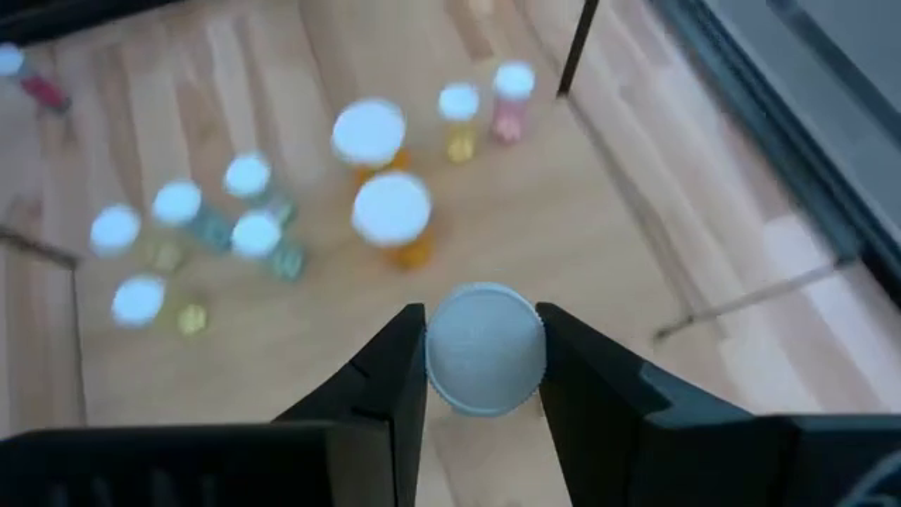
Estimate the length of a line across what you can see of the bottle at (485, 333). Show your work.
True size ≈ 2.8 cm
Opposite edges: (485, 282), (485, 416)
Apparent size = 416 − 282 = 134 px
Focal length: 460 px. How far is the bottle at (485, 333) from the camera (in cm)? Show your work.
Depth = focal length × true size ÷ apparent size = 460 × 2.8 ÷ 134 = 9.6 cm
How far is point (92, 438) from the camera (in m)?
0.034
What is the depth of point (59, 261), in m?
0.328
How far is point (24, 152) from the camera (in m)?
0.429
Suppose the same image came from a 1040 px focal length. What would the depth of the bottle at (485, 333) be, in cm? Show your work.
Depth = focal length × true size ÷ apparent size = 1040 × 2.8 ÷ 134 = 21.7 cm
